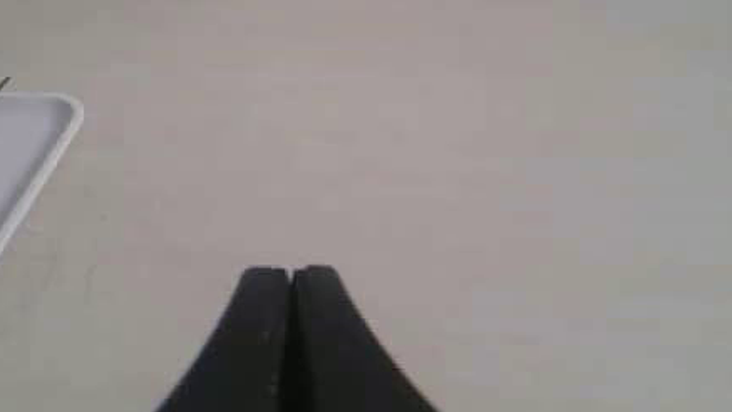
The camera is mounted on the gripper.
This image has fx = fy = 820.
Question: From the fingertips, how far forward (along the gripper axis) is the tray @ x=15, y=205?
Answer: approximately 0.267 metres

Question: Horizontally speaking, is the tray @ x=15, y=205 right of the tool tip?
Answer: no

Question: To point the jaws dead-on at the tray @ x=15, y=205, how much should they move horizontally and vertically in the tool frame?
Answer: 0.131 metres to the left, then 0.121 metres down

